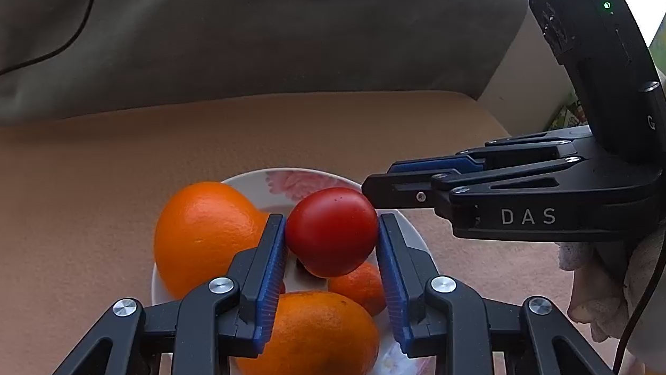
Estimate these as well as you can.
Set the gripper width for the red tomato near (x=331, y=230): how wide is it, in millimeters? 30 millimeters
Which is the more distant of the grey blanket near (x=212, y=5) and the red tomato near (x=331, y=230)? the grey blanket
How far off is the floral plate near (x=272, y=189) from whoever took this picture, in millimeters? 234 millimeters
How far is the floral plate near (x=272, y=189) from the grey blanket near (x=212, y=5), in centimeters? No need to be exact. 15 centimeters
